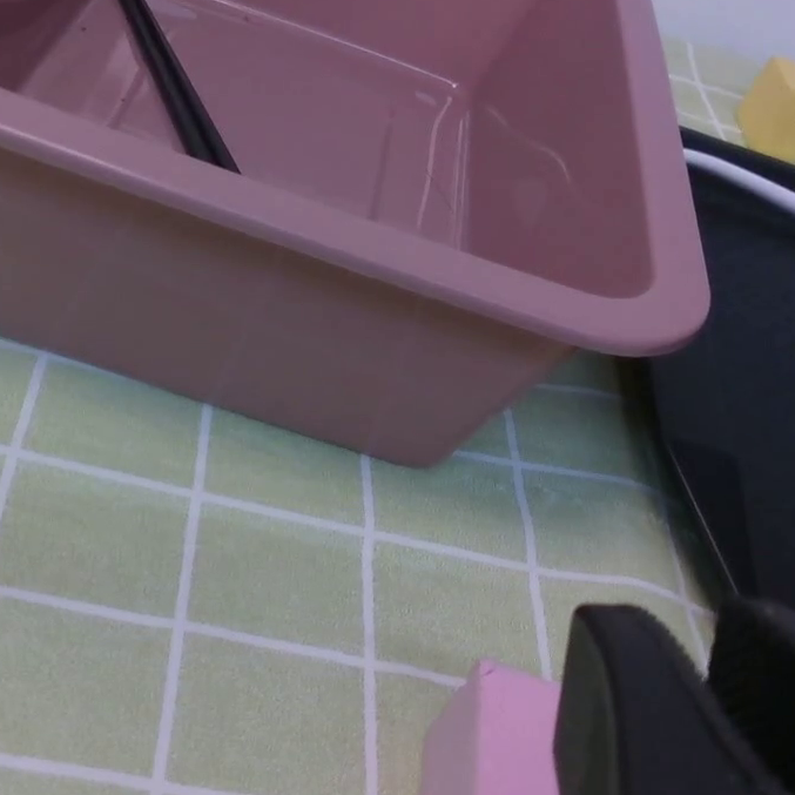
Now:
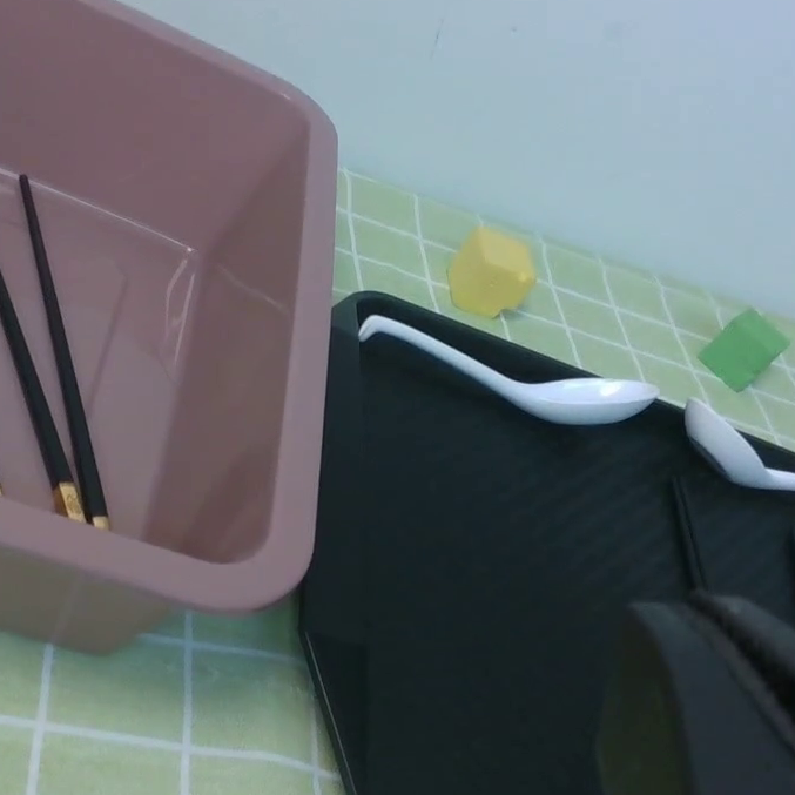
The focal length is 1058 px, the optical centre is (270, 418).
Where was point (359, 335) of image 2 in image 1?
hidden
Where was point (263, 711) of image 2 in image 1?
[616, 536]
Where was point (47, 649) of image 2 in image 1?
[363, 460]
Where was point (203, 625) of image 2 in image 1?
[529, 446]
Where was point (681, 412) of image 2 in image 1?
out of view
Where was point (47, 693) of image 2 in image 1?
[371, 503]
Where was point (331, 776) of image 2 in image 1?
[704, 611]
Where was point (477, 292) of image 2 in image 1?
[777, 131]
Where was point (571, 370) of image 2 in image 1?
out of view
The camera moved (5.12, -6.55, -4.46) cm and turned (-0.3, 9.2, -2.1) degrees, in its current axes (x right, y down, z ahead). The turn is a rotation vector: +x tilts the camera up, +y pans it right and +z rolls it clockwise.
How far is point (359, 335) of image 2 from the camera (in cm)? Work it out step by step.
Match in image 1: hidden, so can't triangulate
Estimated depth ≈ 52.3 cm
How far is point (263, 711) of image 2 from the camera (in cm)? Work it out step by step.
Match in image 1: (616, 536)
Lens distortion: small
With the camera's turn undone = (616, 536) rotated by (0.3, -9.2, 2.1) degrees = (432, 535)
Parallax in y = 535 - 711 = -176 px
Pixels from centre = 535 - 418 = 117 px
Depth = (focal length * move down - pixels from centre * move ahead) / parallax = (1058 * (-6.55) - 117 * (-4.46)) / (-176) = (-6929.9 - (-521.82)) / (-176) = -6408.08 / (-176) = 36.4 cm
